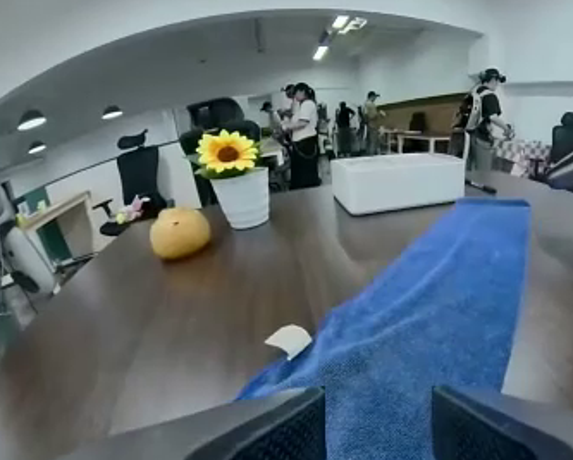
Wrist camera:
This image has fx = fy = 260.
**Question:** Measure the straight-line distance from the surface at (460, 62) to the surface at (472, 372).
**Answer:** The Euclidean distance from the surface at (460, 62) to the surface at (472, 372) measures 427 centimeters.

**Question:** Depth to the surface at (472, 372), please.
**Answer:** In camera coordinates, the surface at (472, 372) has a depth of 13 centimeters.

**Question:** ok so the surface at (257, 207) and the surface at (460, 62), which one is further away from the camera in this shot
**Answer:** Of the surface at (257, 207) and the surface at (460, 62), the more remote from the camera is the surface at (460, 62).

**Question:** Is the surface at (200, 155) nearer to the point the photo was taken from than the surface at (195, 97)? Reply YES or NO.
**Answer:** YES

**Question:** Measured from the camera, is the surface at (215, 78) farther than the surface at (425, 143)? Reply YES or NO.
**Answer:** YES

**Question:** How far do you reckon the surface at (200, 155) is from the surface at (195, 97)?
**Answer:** The distance from the surface at (200, 155) to the surface at (195, 97) is 562 centimeters.

